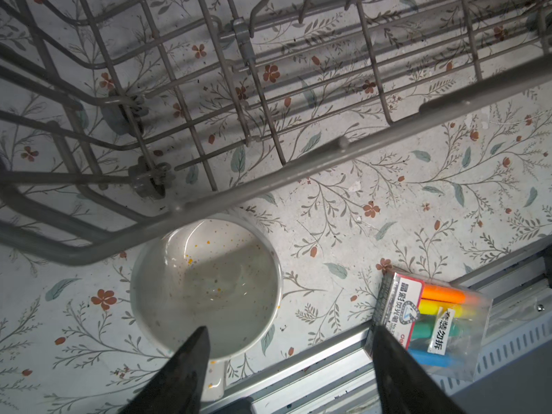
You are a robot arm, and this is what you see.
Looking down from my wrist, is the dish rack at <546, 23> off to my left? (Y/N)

N

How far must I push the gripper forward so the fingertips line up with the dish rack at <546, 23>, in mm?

264

